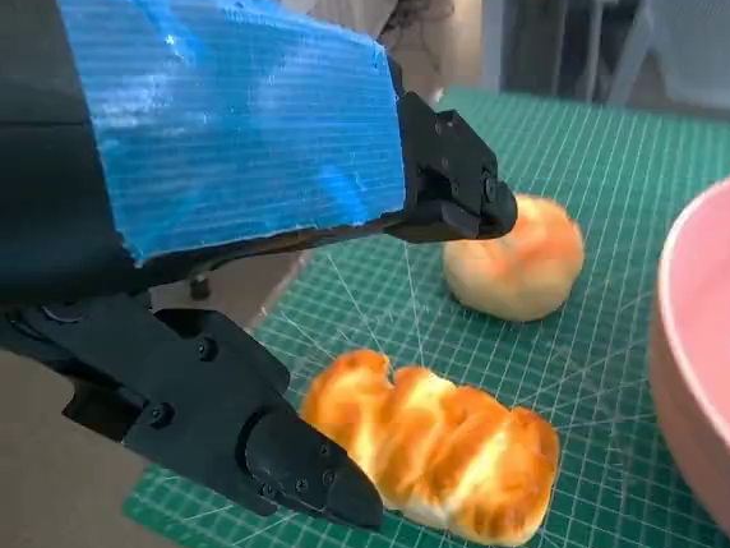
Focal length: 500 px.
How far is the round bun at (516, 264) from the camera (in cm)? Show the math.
Real size ≈ 7.9 cm
Edge pixels: (461, 303), (577, 224)
Apparent size = sqrt((577 - 461)^2 + (303 - 224)^2) = 140 px
Distance from the camera = focal length * real size / apparent size = 500 * 7.9 / 140 = 28.2 cm
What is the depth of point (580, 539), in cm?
21.0
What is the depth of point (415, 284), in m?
0.31
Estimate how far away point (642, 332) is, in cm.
27.9
